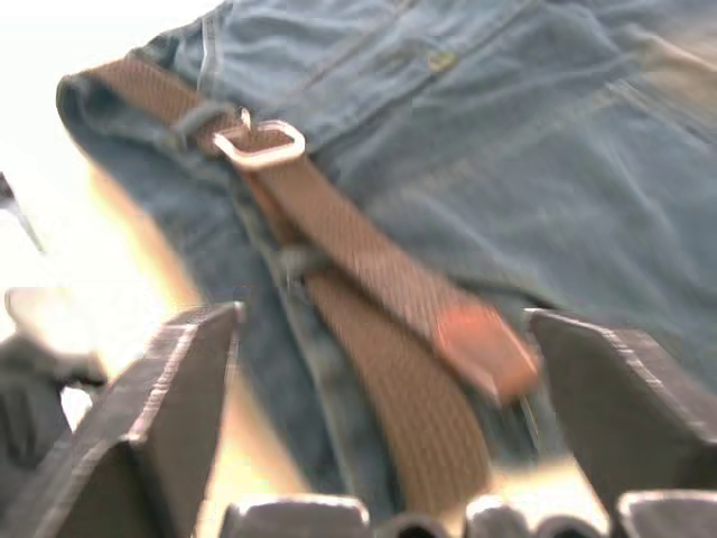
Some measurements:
The estimated depth of point (664, 369) from the camera is 0.07 metres.
From the viewpoint of this photo, the buckle near (259, 141) is 0.24 metres away.
The camera is separated from point (39, 191) by 0.29 metres.
Measured in 3D, the distance from point (686, 74) to the buckle near (259, 141) is 0.25 metres.
A string stretched from point (39, 191) to point (345, 119) would measure 0.21 metres.
